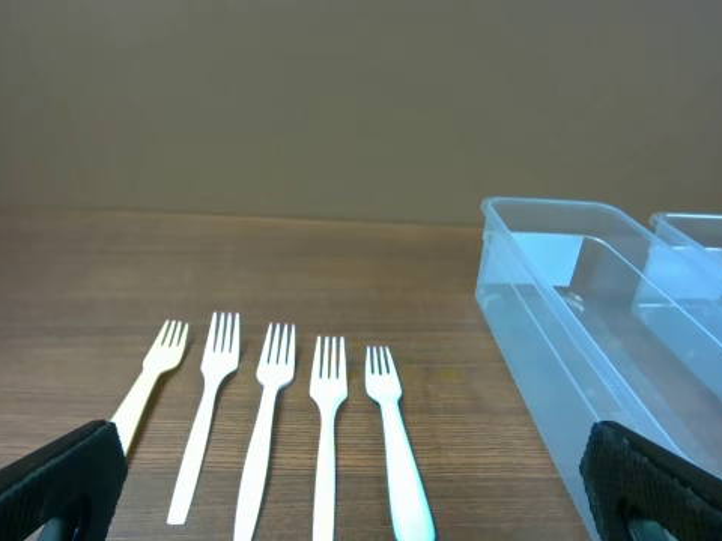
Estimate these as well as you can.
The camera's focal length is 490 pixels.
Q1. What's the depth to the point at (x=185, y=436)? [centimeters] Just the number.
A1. 31.1

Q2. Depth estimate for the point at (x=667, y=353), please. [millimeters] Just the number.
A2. 429

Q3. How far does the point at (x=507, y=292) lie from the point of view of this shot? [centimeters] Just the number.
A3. 39.5

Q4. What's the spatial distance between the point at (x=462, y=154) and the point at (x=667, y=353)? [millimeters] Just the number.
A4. 312

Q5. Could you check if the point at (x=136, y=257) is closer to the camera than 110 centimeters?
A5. Yes.

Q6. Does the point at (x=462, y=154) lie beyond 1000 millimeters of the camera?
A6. No.

